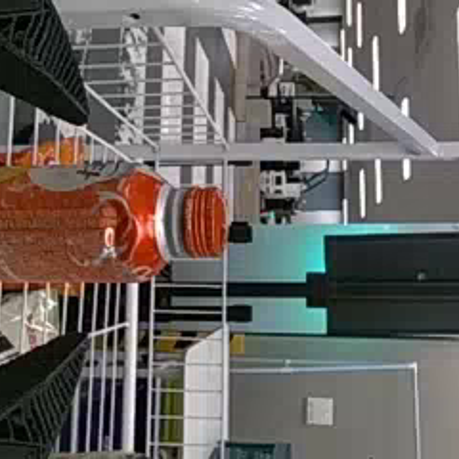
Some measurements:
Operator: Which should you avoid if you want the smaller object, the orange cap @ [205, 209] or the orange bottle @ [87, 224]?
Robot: the orange bottle
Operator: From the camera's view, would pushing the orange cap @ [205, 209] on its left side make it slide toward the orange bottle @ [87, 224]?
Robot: no
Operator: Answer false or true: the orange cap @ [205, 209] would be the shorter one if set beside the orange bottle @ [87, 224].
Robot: true
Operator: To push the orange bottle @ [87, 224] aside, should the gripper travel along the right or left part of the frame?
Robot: left
